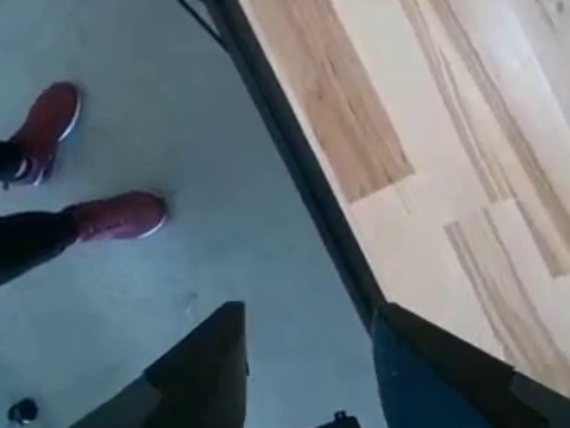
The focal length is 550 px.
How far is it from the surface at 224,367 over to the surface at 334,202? Around 290 mm.
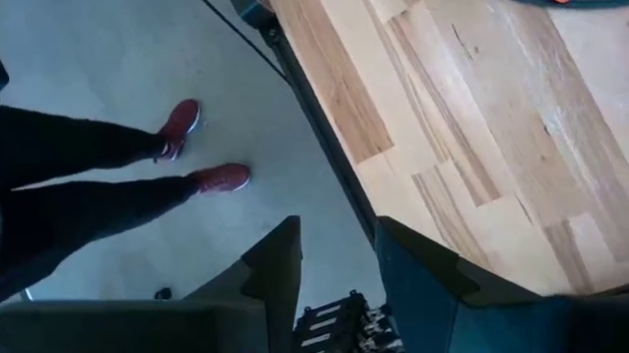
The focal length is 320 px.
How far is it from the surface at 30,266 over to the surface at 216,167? Around 677 mm.
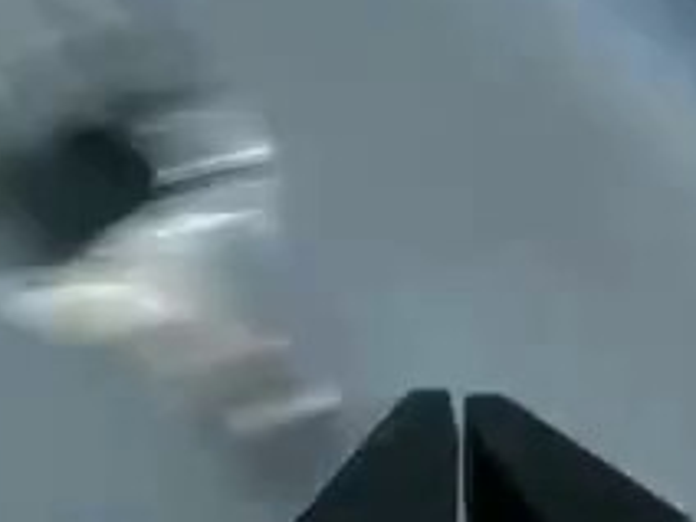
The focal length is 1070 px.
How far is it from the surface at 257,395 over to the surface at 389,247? Around 24 mm.
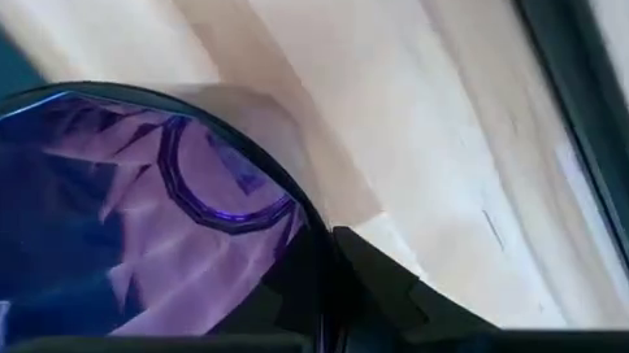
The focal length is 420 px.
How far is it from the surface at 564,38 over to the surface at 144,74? Around 197 mm.
